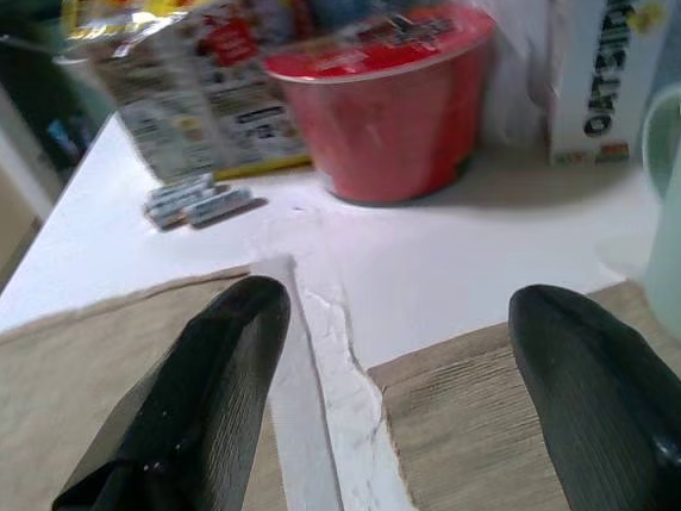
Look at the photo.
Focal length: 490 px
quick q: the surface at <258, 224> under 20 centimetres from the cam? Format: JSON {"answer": false}
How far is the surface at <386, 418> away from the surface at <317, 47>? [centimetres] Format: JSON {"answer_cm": 20.8}
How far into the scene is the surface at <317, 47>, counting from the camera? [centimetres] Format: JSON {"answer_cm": 27.6}
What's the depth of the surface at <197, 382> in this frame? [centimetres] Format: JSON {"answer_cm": 6.6}
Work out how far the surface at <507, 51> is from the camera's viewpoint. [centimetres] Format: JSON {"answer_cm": 23.7}
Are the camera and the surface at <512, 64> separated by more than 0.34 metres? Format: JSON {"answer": false}
